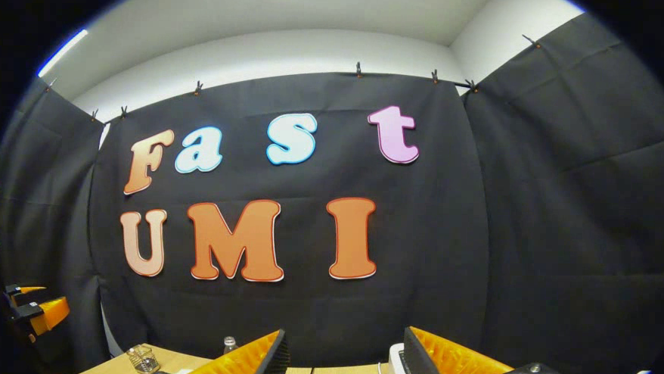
1. How far is it from point (x=451, y=328) over to the bottle at (x=229, y=341)? Don't use digits.
eighty-one centimetres
2. Estimate the distance from the camera to the bottle at (x=229, y=341). Don't use digits.
forty-eight centimetres
3. closer one? point (x=397, y=117) / point (x=509, y=271)
point (x=509, y=271)
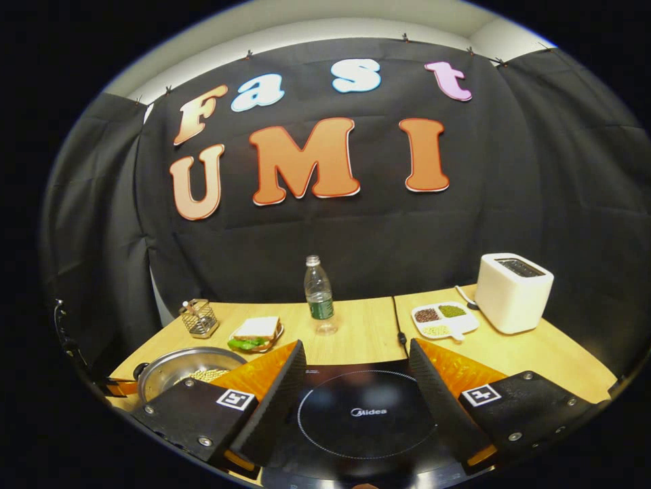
4. How far is it from point (x=191, y=166) over to point (x=231, y=331)? Don't use digits.
seventy-two centimetres
5. Estimate the distance from the camera to point (x=403, y=138). Don't use digits.
sixty-two centimetres
6. closer one? point (x=462, y=272) / point (x=513, y=329)
point (x=513, y=329)
